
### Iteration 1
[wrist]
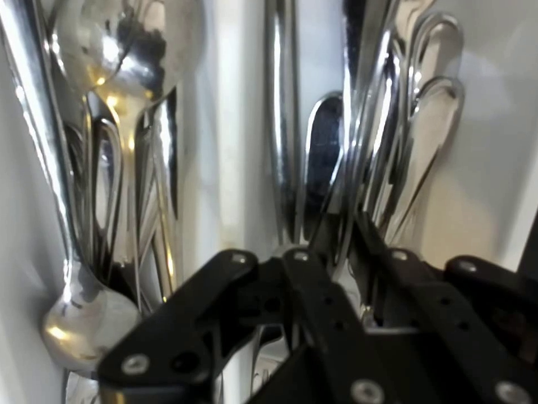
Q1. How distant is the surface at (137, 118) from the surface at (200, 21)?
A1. 4.2 cm

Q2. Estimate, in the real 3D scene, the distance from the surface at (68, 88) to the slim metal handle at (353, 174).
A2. 11.1 cm

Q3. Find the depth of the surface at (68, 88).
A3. 15.0 cm

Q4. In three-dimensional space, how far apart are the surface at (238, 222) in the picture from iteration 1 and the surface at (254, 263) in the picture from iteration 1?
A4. 1.8 cm


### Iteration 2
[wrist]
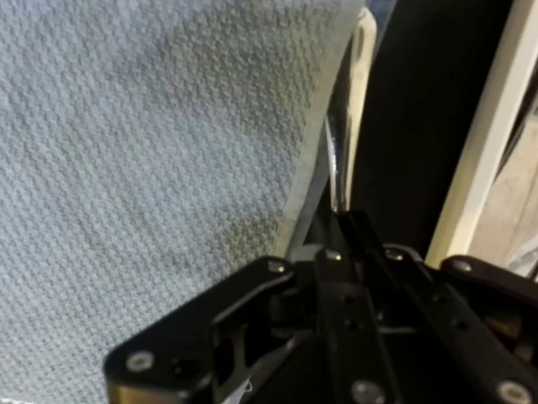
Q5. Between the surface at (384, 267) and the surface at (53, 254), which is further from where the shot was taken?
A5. the surface at (53, 254)

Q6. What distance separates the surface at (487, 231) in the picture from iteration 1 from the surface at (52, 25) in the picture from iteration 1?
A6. 16.9 cm

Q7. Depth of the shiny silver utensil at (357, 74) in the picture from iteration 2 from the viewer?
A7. 15.5 cm


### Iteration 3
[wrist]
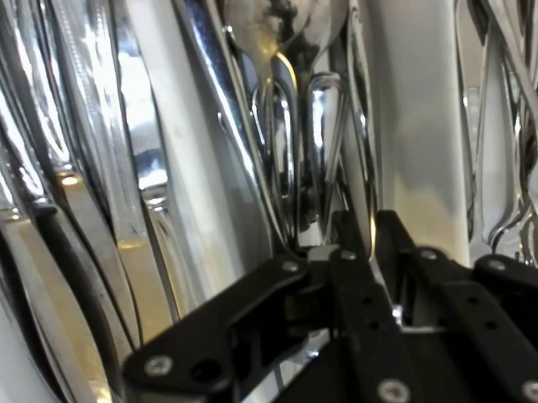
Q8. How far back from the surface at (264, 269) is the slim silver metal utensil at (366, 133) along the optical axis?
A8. 5.1 cm

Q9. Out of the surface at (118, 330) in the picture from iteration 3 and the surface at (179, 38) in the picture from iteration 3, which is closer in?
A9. the surface at (179, 38) in the picture from iteration 3

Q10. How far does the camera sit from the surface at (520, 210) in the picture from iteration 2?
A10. 19.0 cm

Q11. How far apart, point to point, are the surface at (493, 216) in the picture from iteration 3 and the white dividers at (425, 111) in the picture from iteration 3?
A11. 8.2 cm

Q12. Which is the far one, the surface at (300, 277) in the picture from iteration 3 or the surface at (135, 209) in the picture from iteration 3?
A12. the surface at (135, 209) in the picture from iteration 3

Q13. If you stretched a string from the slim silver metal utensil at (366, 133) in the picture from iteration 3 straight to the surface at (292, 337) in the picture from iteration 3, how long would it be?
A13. 9.1 cm

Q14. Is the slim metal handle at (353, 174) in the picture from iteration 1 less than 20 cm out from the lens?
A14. yes

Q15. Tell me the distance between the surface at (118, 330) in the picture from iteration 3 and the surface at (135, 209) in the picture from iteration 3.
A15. 5.6 cm

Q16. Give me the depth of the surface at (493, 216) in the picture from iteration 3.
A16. 19.6 cm

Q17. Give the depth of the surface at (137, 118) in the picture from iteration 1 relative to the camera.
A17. 15.2 cm

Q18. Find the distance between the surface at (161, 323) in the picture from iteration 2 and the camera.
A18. 9.7 cm

